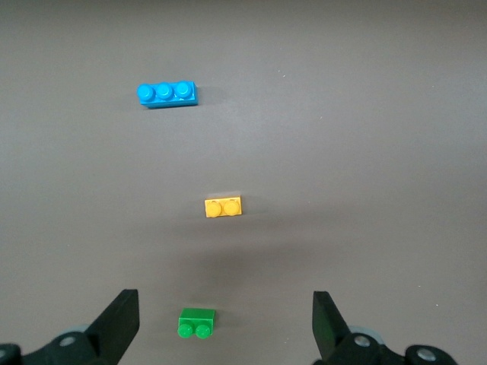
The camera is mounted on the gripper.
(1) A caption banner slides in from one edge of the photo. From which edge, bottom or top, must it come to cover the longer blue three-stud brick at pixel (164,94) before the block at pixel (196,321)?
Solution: top
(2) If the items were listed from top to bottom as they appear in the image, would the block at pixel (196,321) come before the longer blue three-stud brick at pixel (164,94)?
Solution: no
